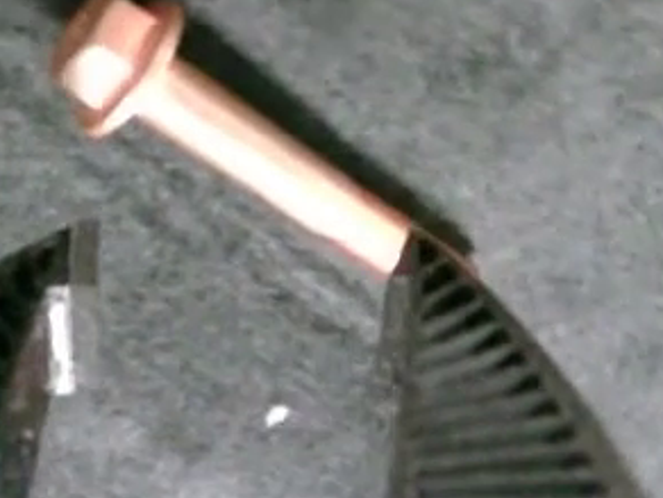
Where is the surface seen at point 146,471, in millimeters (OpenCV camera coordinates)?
(-33, 39, 184)

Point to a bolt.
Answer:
(212, 135)

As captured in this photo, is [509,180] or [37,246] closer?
[37,246]

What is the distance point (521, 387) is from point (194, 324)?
0.075 meters

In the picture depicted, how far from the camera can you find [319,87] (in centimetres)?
15.1

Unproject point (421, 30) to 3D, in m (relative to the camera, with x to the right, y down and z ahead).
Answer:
(0.013, -0.031, 0.149)

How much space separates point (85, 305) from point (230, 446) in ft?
0.230

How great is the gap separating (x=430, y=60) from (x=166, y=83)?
0.039m

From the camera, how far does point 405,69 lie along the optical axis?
15.2 cm

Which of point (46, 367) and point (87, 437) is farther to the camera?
point (87, 437)

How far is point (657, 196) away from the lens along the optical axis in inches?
6.68

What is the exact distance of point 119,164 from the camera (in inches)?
6.03

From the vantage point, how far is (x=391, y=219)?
0.536 feet

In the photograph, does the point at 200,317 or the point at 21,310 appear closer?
the point at 21,310

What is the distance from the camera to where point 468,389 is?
0.107 m

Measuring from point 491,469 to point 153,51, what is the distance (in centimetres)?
7.0

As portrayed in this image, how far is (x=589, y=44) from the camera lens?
0.155 metres

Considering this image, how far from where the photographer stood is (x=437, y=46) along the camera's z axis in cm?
15.1
